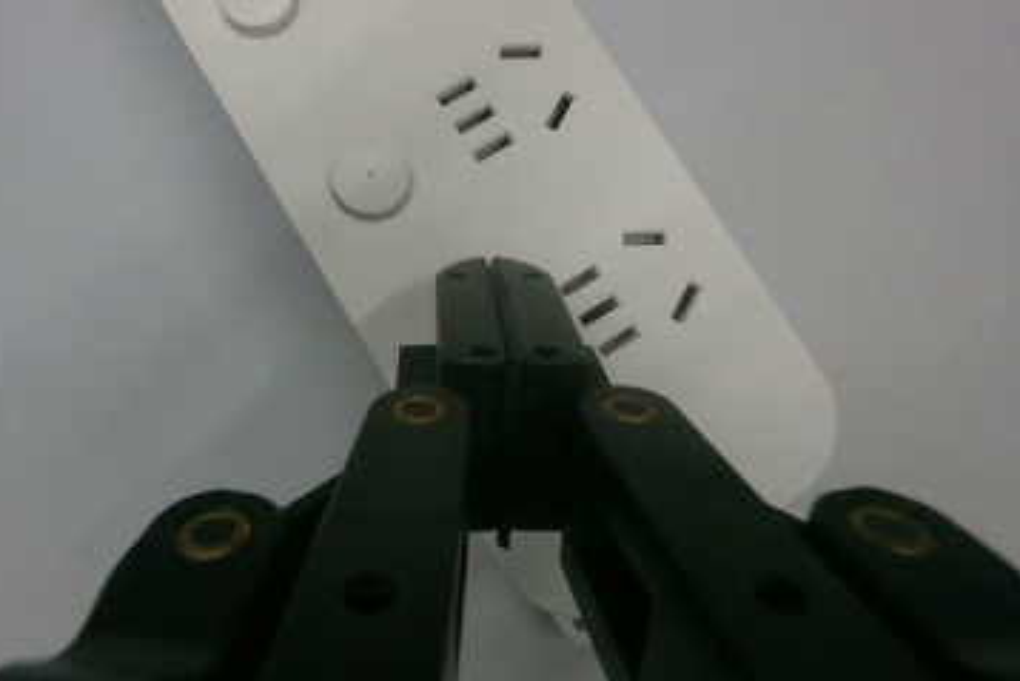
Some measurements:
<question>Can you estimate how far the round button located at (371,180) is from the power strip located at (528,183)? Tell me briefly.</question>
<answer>Around 29mm, point to point.</answer>
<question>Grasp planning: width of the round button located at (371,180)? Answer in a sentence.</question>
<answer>It's about 14mm across.</answer>
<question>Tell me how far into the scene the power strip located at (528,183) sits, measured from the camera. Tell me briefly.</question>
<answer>Looks like 114mm.</answer>
